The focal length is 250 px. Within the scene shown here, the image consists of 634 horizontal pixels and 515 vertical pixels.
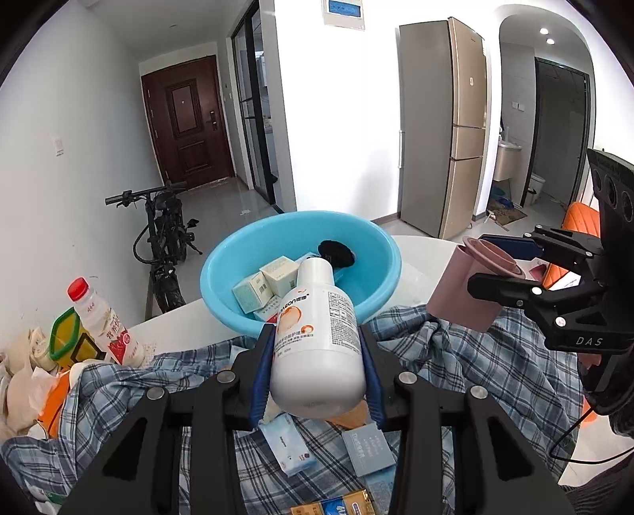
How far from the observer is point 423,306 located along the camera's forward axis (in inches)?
15.05

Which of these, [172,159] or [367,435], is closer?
[367,435]

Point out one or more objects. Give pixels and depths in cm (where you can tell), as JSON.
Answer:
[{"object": "plaid cloth", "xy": [496, 369], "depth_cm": 26.9}, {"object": "pink cup", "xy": [456, 291], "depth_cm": 15.0}, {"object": "blue wipes pack", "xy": [288, 448], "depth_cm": 21.8}, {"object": "red-capped drink bottle", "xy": [101, 317]}, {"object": "blue basin", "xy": [380, 254], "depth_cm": 38.5}, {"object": "white bottle", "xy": [317, 341], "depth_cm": 8.7}]

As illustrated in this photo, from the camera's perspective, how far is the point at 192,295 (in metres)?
1.553

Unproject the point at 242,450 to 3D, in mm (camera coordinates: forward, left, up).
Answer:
(226, 95, -243)

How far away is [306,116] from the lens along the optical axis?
4.403 ft

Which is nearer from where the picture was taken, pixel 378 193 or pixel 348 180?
pixel 348 180

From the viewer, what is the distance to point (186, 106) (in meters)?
2.834

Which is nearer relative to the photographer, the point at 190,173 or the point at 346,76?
the point at 346,76

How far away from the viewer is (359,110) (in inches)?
57.59

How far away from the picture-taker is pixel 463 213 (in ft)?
5.824

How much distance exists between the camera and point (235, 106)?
8.350ft

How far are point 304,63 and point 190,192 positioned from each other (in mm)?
3079

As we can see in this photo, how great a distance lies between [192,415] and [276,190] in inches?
111.00

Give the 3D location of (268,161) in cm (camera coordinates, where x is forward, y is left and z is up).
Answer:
(239.2, 50.6, 101.0)

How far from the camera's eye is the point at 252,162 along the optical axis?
2.960 metres

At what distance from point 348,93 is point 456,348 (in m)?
1.622

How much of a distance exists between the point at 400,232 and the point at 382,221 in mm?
214
